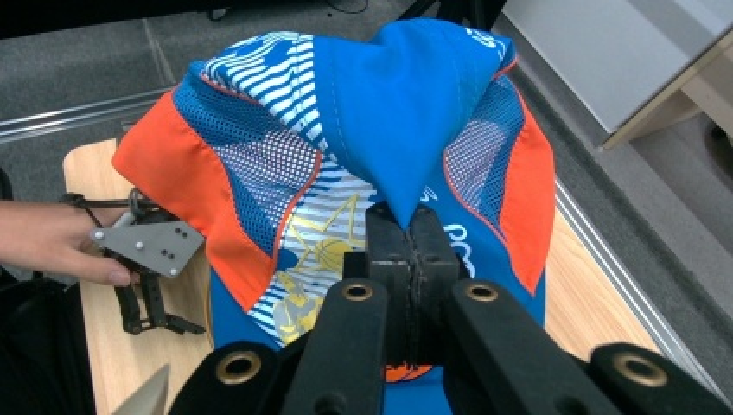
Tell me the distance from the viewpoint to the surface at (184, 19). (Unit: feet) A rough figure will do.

approx. 5 feet

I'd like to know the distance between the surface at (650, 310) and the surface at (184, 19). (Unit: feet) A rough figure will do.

approx. 6 feet

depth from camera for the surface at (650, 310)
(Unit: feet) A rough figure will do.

approx. 4 feet

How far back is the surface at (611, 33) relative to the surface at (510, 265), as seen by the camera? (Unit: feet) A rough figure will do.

approx. 4 feet

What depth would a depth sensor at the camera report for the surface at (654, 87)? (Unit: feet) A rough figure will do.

approx. 4 feet

